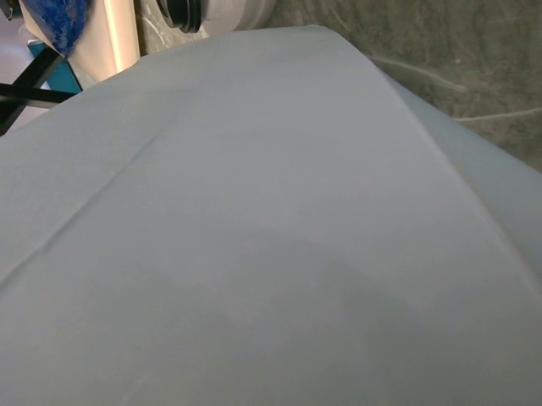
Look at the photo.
lens-to-spot at (306, 18) distance:
219 mm
depth order the spot at (290, 23) vs the spot at (515, 63) - farther:
the spot at (290, 23)
the spot at (483, 96) camera depth:
175 mm
the spot at (71, 60) camera range:
431 mm
distance camera to the spot at (494, 59):
164 mm
Distance (the spot at (506, 138), the spot at (71, 60)):
489 mm
distance camera to the spot at (506, 138):
178 mm
the spot at (515, 63) → the spot at (290, 23) length:
139 mm
